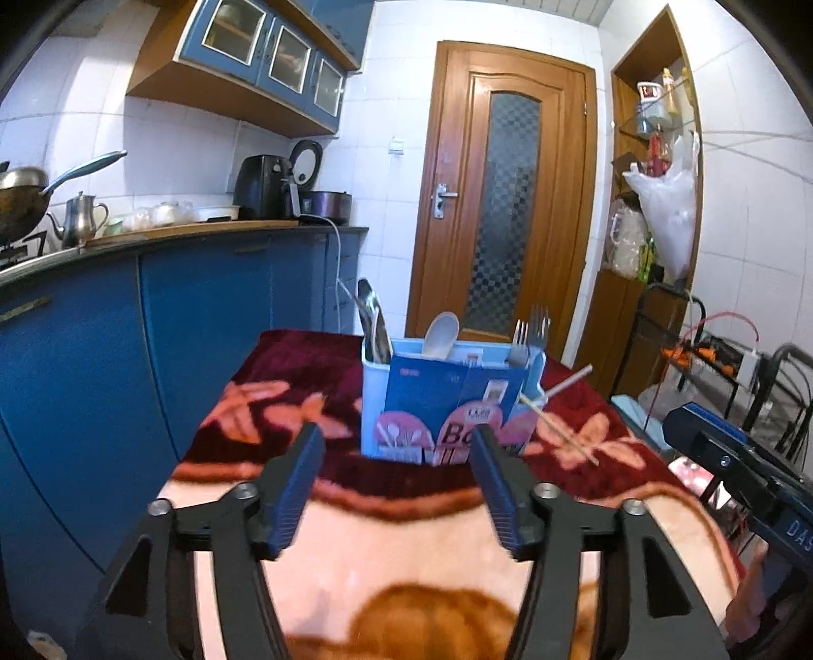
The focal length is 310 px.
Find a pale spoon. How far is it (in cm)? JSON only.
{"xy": [441, 335], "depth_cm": 30.3}
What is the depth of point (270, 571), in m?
0.17
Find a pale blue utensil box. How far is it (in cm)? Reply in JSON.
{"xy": [447, 406], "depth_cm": 27.0}
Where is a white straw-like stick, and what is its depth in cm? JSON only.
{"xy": [569, 381], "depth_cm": 27.8}
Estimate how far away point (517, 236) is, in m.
1.40
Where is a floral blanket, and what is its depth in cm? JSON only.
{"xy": [285, 406], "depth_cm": 35.7}
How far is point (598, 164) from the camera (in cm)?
114.7
